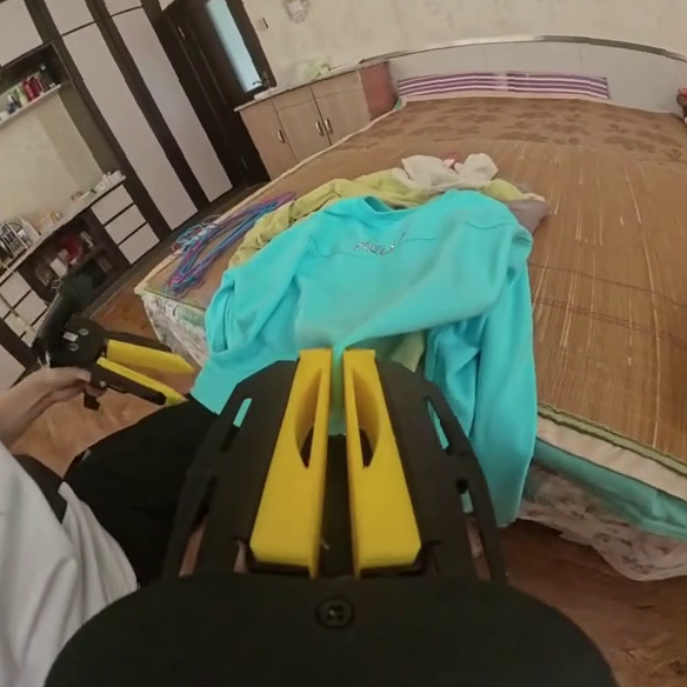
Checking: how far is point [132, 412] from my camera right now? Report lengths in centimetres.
153.7 cm

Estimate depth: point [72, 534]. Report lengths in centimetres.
21.1 cm

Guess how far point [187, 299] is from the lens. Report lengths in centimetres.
81.7 cm

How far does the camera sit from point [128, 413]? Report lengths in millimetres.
1547 mm

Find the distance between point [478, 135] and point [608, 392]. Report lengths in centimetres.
125.9 cm

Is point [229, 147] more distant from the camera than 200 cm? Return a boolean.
True

